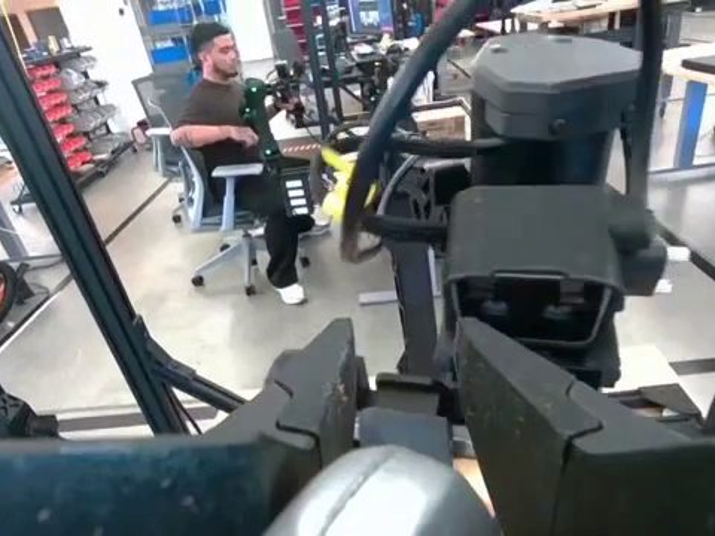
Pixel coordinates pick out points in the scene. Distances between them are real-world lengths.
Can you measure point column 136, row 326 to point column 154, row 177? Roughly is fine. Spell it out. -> four hundred sixty-nine centimetres
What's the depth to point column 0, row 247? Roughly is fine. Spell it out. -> three hundred twenty-seven centimetres
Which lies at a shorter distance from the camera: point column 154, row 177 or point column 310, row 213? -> point column 310, row 213
